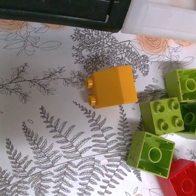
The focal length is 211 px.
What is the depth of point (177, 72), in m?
0.200
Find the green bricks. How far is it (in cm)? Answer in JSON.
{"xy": [187, 84], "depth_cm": 20.9}
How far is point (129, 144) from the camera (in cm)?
19.8
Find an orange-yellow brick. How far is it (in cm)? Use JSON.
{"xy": [112, 87], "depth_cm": 17.4}
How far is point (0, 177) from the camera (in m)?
0.163
